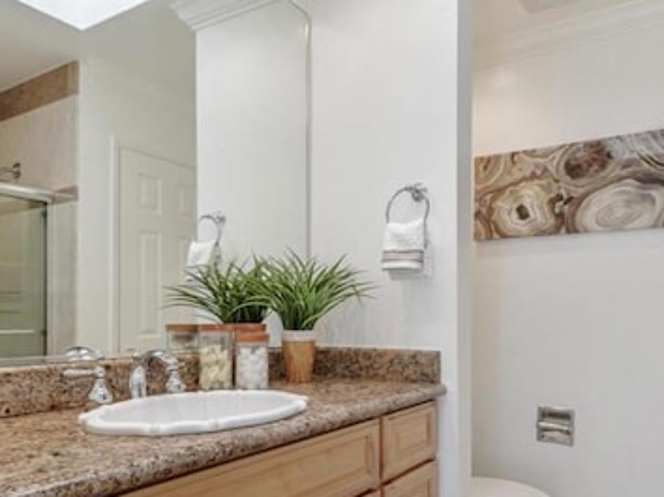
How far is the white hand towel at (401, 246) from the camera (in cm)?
166.8
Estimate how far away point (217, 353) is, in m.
1.56
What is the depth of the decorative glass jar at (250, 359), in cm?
158.6
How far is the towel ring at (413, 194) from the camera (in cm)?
173.8
